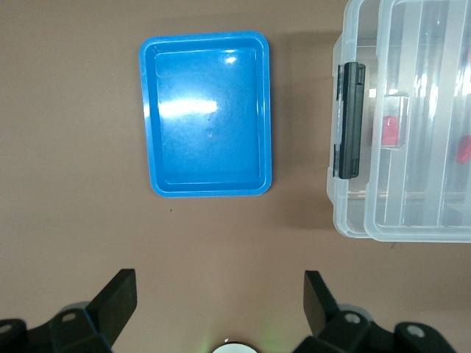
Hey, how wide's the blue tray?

approx. 10.3 inches

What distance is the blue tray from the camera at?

approx. 23.7 inches

